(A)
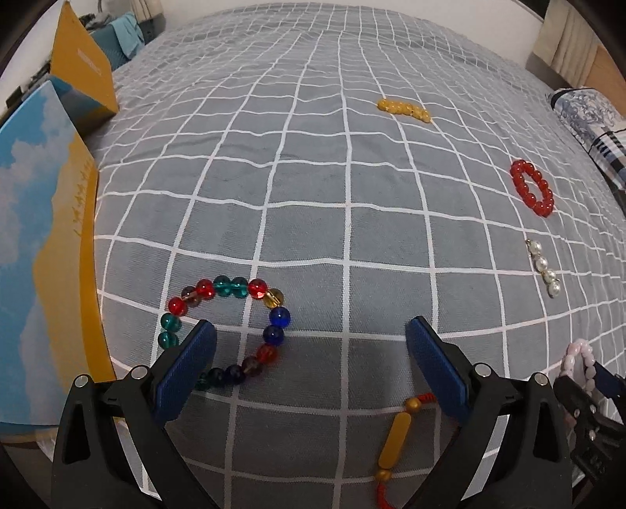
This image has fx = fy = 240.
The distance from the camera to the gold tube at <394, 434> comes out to 3.2 in.
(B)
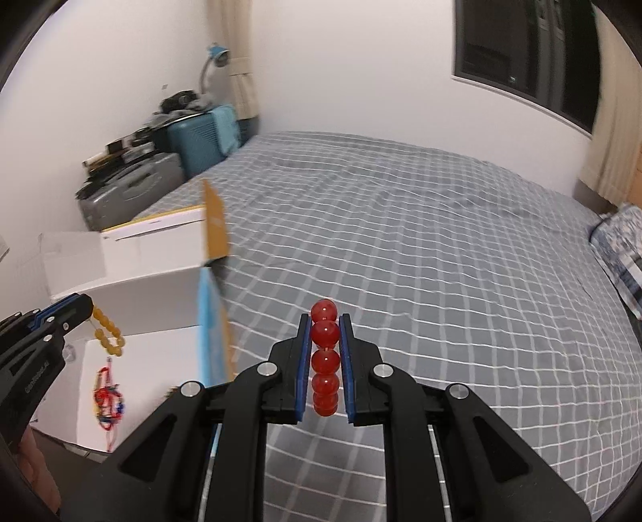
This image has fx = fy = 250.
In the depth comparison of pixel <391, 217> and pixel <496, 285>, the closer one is pixel <496, 285>.
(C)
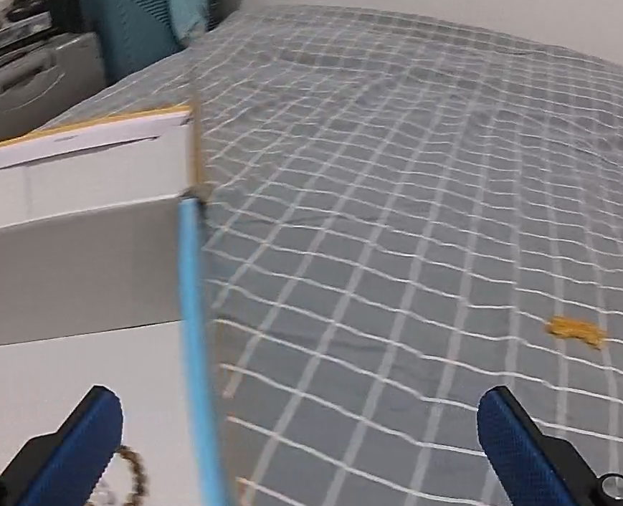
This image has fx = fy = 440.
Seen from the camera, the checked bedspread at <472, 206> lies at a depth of 19.9 in.
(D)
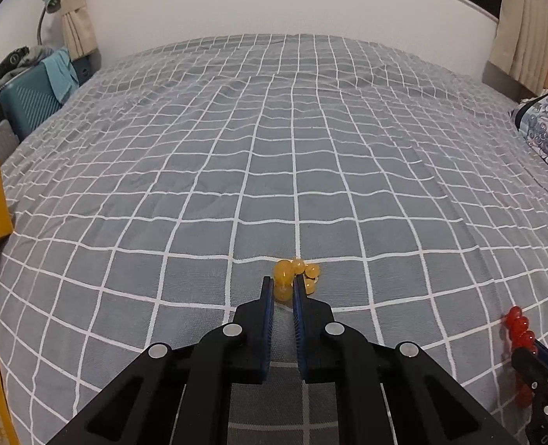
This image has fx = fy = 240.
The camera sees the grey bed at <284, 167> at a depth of 9.7 in.
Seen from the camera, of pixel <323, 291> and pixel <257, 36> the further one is pixel <257, 36>.
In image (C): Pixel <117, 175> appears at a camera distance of 18.9 in.
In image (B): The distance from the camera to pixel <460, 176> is 31.9 in.
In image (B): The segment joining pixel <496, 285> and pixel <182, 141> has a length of 46.8 in.
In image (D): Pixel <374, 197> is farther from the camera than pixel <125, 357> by 3.9 in.
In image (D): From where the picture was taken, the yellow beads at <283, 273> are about 5.3 in away.
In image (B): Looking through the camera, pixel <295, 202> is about 27.8 in away.
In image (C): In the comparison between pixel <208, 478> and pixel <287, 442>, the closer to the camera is pixel <208, 478>.
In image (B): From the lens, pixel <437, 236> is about 23.3 in away.
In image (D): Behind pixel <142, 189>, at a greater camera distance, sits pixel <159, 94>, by 9.4 in.
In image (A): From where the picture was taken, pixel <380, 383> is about 3.7 in away.
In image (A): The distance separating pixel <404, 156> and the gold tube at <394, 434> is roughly 6.9 in.
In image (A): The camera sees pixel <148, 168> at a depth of 5.8 in.
